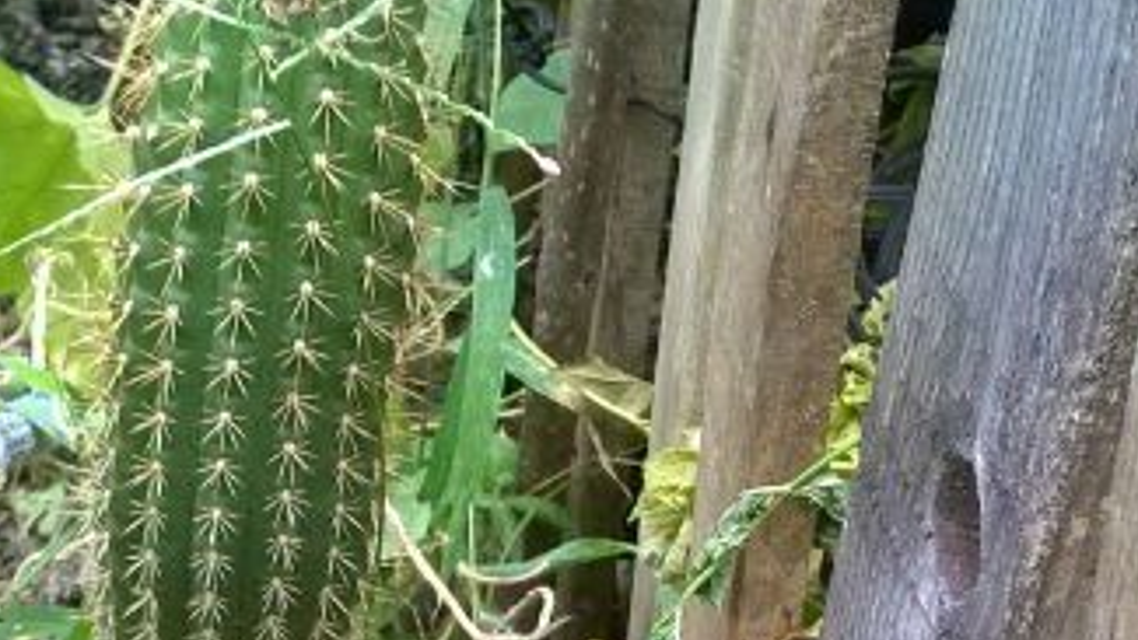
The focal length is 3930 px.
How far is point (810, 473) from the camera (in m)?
1.060
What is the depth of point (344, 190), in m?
0.983
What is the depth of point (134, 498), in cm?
102.6
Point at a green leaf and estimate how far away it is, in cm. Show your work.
Pixel: (477, 368)
Endpoints: (449, 536), (502, 190)
Apparent span = √((502 - 449)² + (536 - 190)²) = 350 px
Physical span ≈ 10.8 cm
Distance from the camera = focal length · physical span / apparent span = 3930 · 10.8 / 350 = 121.3 cm
